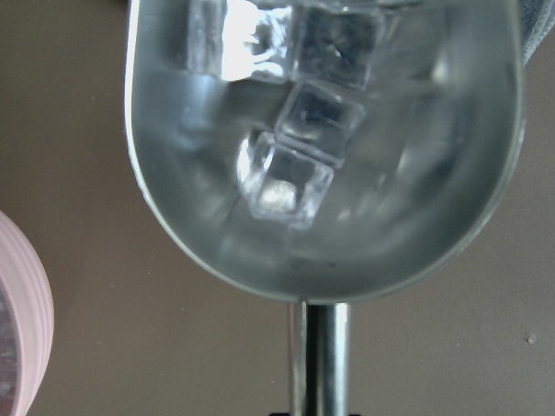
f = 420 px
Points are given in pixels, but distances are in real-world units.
Straight-line distance, pixel <122, 124> to pixel <319, 39>: 7.7 inches.
The z-distance from the camera to pixel <510, 128> is 6.6 inches.
The picture puts pixel <297, 36> at a depth of 5.3 inches.
Pixel <319, 39> appears at a camera distance of 5.3 inches.
Measured from the camera, the farther of pixel <478, 222> and pixel <122, 124> is pixel <122, 124>.
